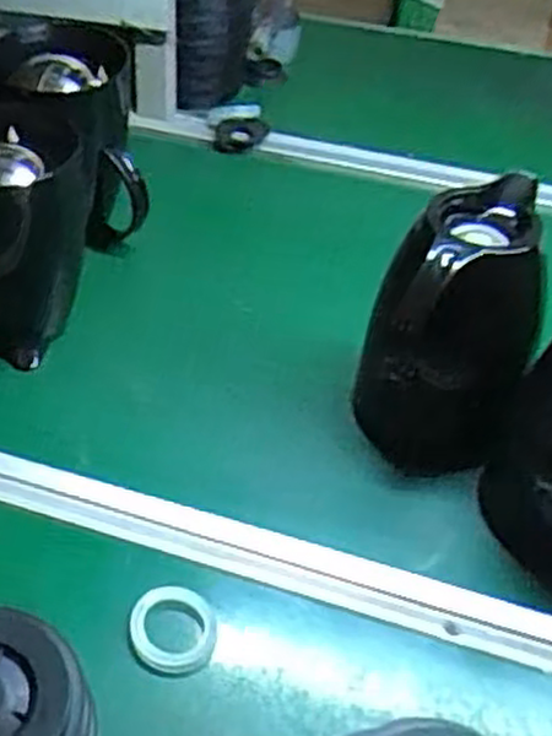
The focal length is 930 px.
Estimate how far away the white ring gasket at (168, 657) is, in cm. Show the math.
Edge pixels: (172, 585), (172, 676)
Physical size ≈ 6.1 cm
Size in the image = 676 - 585 = 91 px
Distance from the camera = focal length × physical size / size in the image = 930 × 6.1 / 91 = 62.3 cm
